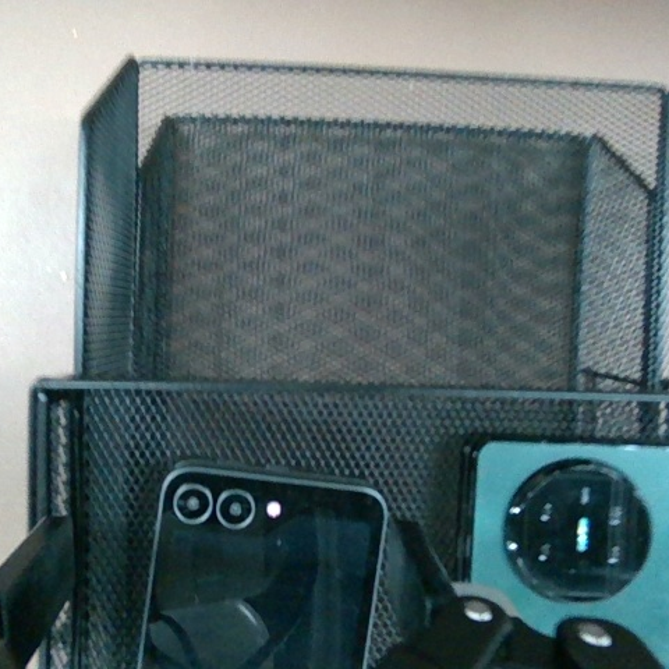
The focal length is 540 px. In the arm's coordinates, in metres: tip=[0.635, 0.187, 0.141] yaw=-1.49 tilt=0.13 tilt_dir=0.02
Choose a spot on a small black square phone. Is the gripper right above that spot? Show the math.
Small black square phone: at (261, 574)
Going straight down, the gripper lands at: (236, 527)
Gap right in the picture ≈ 0.007 m
Gap up in the picture ≈ -0.015 m
Picture right, in the arm's axes = (cos(yaw), sin(yaw)) = (cos(-1.49), sin(-1.49)) = (0.081, -0.997)
Picture up, in the arm's axes = (-sin(yaw), cos(yaw)) = (0.997, 0.081)
Move = gap right × picture right + gap up × picture up = 0.007 × (0.081, -0.997) + (-0.015) × (0.997, 0.081) = (-0.014, -0.008) m
New position = tip + move = (0.635, 0.187) + (-0.014, -0.008) = (0.621, 0.179) m
Length of the move = √((-0.014)² + (-0.008)²) = 0.016 m
Lined up (within 0.02 m)? 0.016 < 0.02, so yes
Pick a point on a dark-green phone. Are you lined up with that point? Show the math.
Dark-green phone: at (574, 548)
Going straight down, the gripper lands at: (236, 527)
Gap right in the picture ≈ 0.108 m
Gap up in the picture ≈ -0.009 m
Picture right, in the arm's axes = (cos(yaw), sin(yaw)) = (cos(-1.49), sin(-1.49)) = (0.081, -0.997)
Picture up, in the arm's axes = (-sin(yaw), cos(yaw)) = (0.997, 0.081)
Move = gap right × picture right + gap up × picture up = 0.108 × (0.081, -0.997) + (-0.009) × (0.997, 0.081) = (0.000, -0.108) m
New position = tip + move = (0.635, 0.187) + (0.000, -0.108) = (0.635, 0.079) m
Length of the move = √(0.000² + (-0.108)²) = 0.108 m
Lined up (within 0.02 m)? 0.108 ≥ 0.02, so no
